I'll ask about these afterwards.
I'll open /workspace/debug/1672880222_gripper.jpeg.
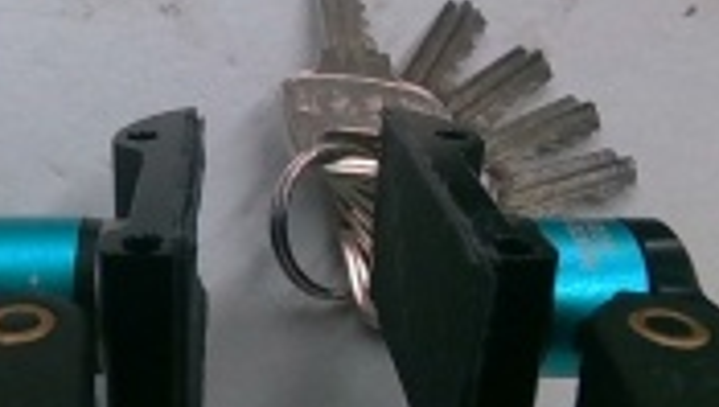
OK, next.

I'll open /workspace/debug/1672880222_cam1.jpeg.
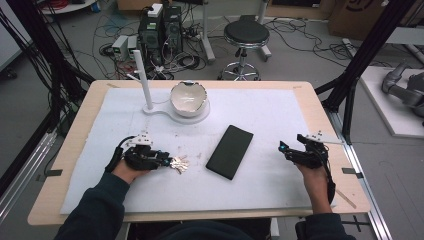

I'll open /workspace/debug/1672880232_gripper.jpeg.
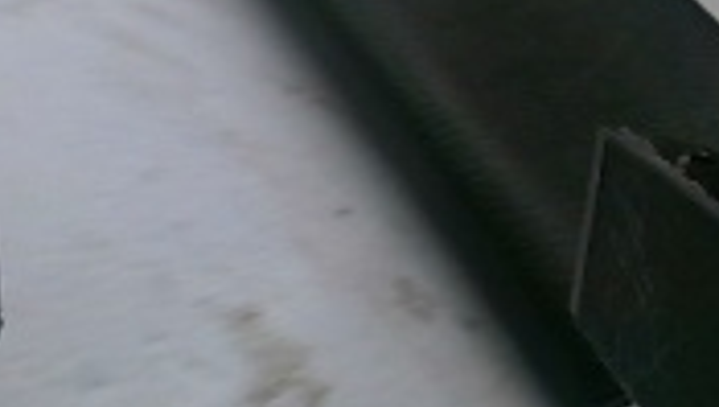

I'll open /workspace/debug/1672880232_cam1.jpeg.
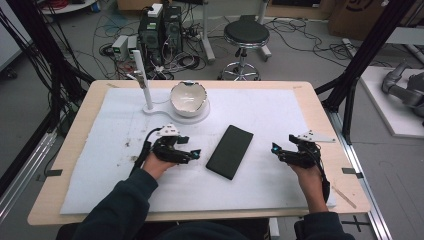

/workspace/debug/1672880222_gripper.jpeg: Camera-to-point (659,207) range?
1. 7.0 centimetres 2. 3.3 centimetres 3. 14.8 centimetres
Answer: 3. 14.8 centimetres
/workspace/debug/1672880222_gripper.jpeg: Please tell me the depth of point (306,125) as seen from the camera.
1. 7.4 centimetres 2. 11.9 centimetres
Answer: 2. 11.9 centimetres
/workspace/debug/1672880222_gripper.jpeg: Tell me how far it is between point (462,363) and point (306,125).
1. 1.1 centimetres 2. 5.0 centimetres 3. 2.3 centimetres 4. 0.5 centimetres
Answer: 2. 5.0 centimetres
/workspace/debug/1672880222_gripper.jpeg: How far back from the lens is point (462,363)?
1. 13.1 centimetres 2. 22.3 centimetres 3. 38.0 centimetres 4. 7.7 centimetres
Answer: 4. 7.7 centimetres
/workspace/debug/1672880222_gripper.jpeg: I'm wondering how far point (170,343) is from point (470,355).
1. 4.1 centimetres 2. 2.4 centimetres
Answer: 2. 2.4 centimetres
